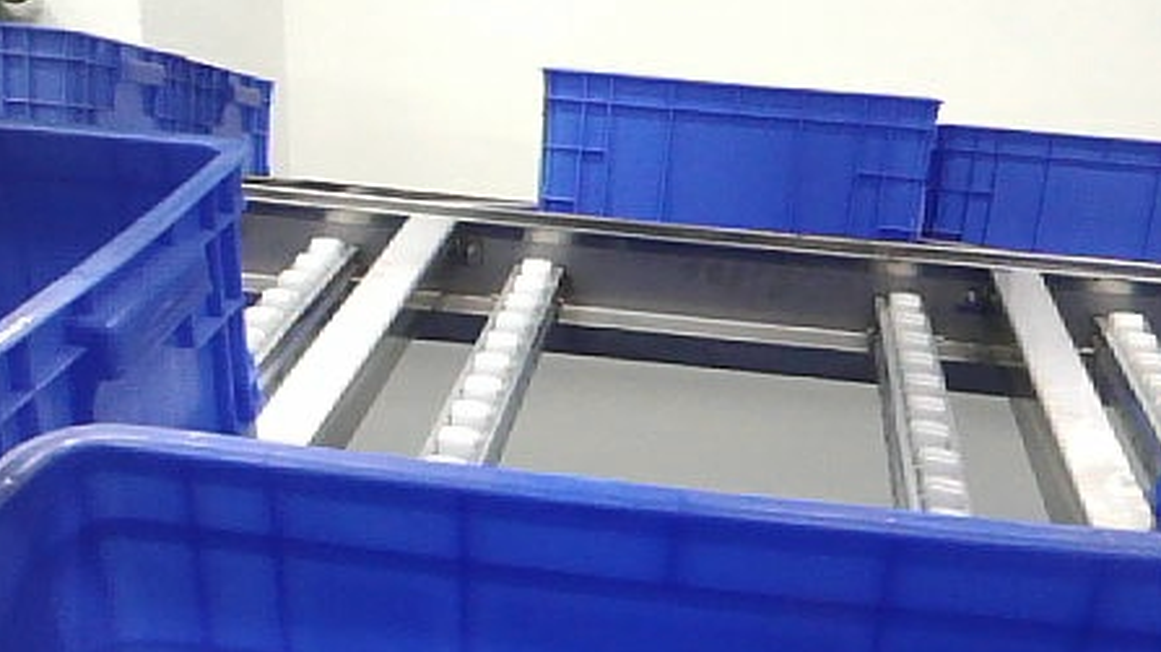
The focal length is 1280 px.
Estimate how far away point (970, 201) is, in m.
1.753
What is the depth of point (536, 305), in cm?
100.2
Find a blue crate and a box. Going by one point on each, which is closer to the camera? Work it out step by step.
Blue crate: pixel (642, 149), depth ≈ 143.5 cm
Box: pixel (24, 331), depth ≈ 49.6 cm
Comparison: 49.6 < 143.5
Closer: box
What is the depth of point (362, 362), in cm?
82.7
